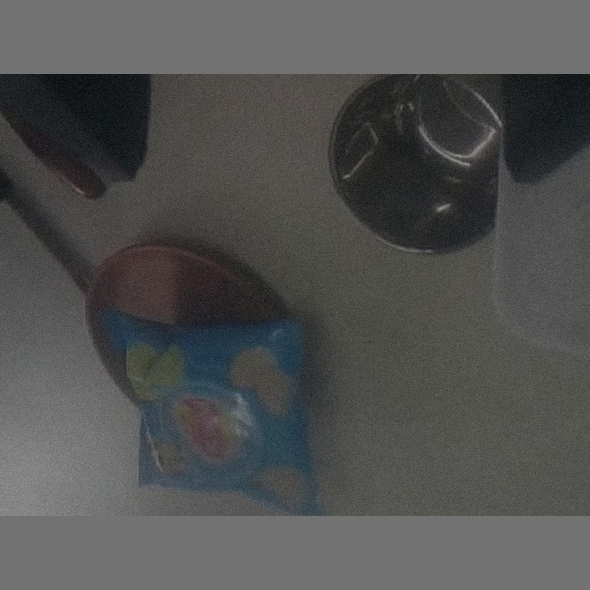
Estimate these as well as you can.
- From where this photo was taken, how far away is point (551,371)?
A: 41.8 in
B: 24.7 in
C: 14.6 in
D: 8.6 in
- C
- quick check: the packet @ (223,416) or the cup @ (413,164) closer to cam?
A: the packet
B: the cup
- B
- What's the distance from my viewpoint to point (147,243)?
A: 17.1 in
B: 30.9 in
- A
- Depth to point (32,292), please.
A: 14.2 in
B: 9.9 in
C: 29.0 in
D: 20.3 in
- D
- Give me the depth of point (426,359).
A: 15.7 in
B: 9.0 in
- A
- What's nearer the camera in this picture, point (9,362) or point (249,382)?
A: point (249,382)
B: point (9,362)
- A
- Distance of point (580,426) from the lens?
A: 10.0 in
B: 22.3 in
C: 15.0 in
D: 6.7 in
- C
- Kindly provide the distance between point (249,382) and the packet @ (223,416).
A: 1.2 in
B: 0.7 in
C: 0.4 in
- A
